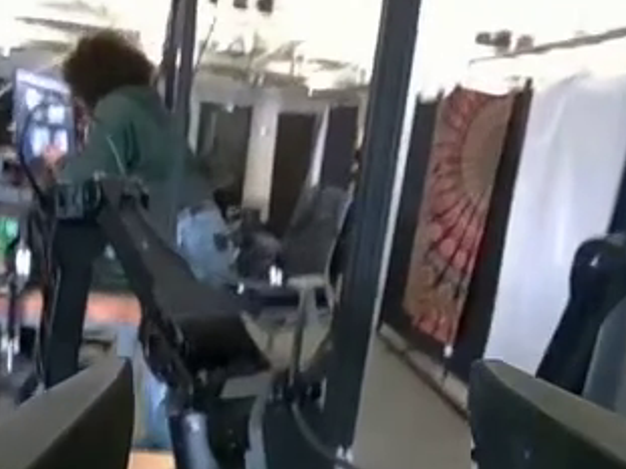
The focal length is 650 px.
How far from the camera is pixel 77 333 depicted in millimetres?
671

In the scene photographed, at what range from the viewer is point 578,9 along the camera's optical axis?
356.0cm

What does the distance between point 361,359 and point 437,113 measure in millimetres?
3470

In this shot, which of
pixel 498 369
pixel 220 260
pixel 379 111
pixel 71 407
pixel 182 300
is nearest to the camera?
pixel 71 407

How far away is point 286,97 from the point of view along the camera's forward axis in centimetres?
434.9

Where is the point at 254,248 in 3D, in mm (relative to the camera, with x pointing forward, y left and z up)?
(1869, 172, -42)

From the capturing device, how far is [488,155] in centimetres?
344.5

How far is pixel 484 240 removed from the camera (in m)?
3.423

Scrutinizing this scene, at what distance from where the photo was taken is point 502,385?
95 millimetres

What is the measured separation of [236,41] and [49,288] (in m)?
3.827

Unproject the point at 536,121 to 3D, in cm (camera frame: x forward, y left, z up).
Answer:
(310.9, -100.2, 50.5)

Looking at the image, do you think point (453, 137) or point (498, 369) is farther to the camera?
point (453, 137)

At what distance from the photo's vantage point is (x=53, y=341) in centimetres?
66.1

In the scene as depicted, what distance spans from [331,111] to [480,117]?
3.721 feet

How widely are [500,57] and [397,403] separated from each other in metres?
1.983

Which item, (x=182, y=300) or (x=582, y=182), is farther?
(x=582, y=182)

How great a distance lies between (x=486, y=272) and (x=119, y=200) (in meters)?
2.993

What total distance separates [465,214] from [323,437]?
2964 millimetres

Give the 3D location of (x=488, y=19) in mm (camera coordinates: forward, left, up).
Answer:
(3779, -949, 1178)

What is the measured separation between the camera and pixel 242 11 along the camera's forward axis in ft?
13.861

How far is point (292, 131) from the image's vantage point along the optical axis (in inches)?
171.69

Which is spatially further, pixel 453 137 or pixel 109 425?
pixel 453 137

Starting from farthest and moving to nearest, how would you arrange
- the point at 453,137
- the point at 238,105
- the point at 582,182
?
the point at 238,105, the point at 453,137, the point at 582,182
